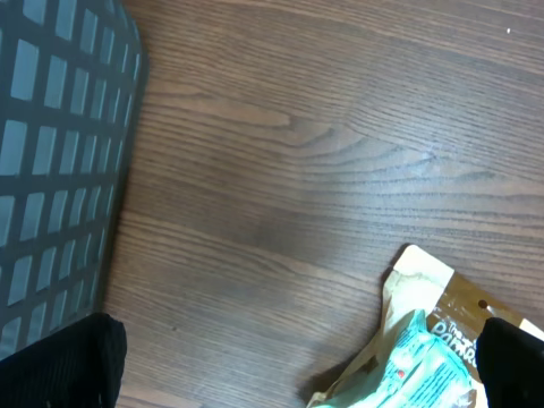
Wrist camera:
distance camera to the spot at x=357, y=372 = 31.3 cm
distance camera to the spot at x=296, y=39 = 32.0 cm
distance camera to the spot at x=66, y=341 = 7.9 cm
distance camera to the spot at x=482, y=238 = 31.4 cm
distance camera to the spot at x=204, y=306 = 34.9 cm
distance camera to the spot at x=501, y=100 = 30.3 cm
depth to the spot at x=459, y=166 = 31.1 cm
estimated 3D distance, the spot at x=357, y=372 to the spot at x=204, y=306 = 15.0 cm
